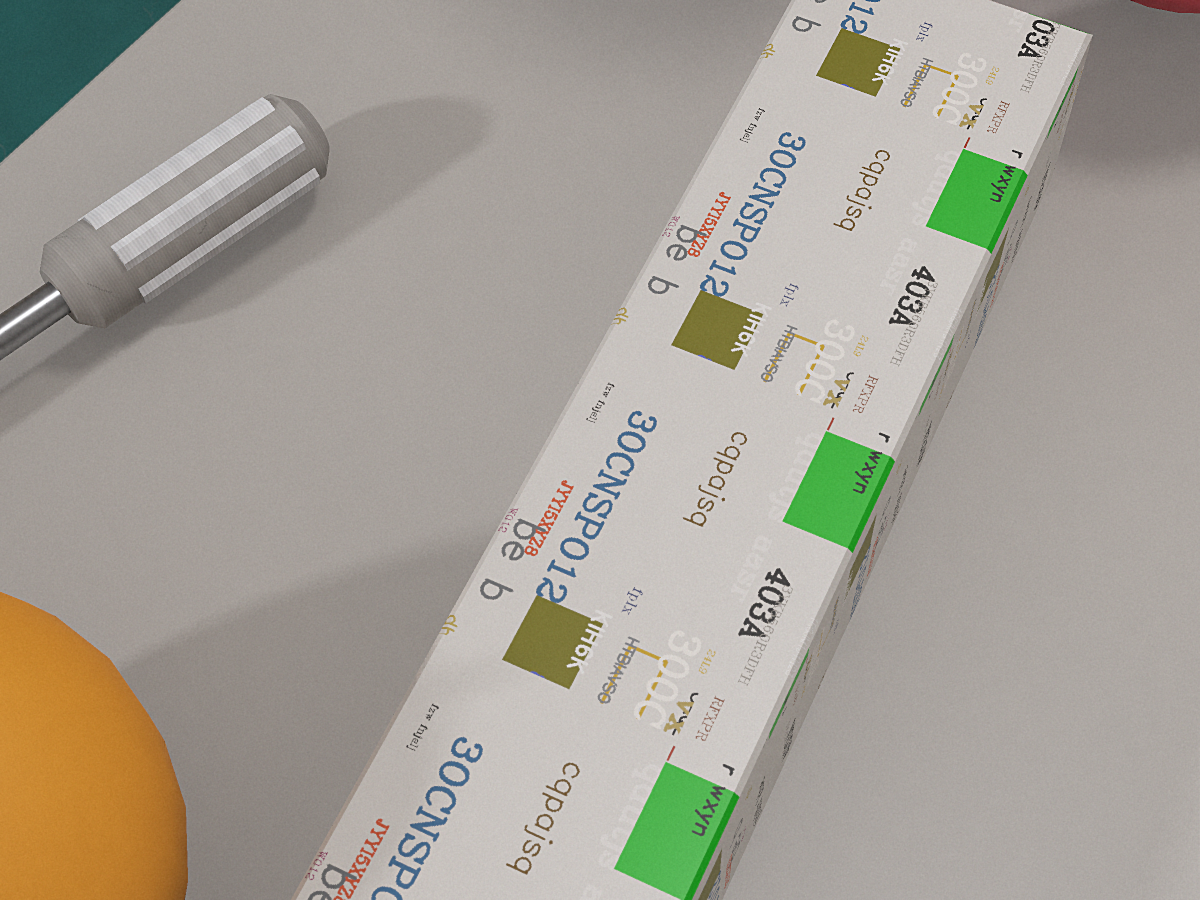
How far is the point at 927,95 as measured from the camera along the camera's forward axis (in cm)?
30.0

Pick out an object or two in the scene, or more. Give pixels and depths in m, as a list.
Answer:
- screwdriver (173, 219): 0.320 m

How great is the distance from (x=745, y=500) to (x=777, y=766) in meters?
0.040

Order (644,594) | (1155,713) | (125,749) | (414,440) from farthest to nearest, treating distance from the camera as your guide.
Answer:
(414,440)
(1155,713)
(644,594)
(125,749)

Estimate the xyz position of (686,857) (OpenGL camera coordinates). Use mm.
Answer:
(10, -49, -246)

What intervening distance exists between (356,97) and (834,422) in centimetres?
12.0

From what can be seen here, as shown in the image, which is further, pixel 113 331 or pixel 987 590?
pixel 113 331

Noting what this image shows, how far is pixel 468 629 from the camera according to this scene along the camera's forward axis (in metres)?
0.261

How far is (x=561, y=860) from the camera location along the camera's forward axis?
0.246 m

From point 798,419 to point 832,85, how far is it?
5.7 centimetres

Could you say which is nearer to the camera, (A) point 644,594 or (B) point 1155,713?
(A) point 644,594

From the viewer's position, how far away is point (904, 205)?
0.291m

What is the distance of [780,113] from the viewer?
29.9 cm

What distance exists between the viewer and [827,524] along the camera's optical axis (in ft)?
0.876

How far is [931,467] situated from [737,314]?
4.9cm

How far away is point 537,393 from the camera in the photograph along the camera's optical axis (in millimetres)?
321

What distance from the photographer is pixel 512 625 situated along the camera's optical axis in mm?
261

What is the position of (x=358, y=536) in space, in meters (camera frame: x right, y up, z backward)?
(-0.037, -0.013, -0.310)
